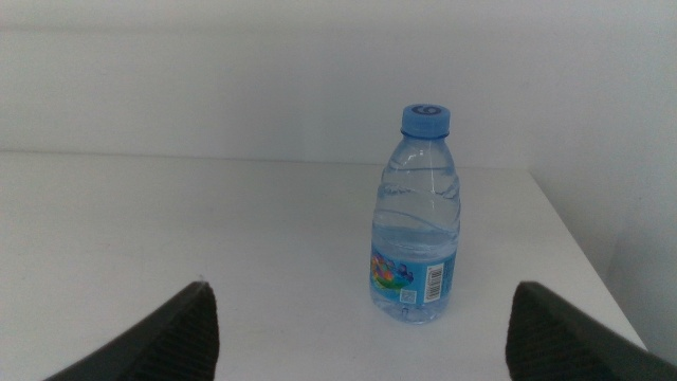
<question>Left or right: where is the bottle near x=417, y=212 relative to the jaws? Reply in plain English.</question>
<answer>With respect to the fingers, the bottle near x=417, y=212 is located on the right.</answer>
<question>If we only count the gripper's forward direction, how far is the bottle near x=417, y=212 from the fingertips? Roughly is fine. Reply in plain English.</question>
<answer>Only counting the approach direction, the bottle near x=417, y=212 is forward of the fingertip plane by 21 cm.</answer>
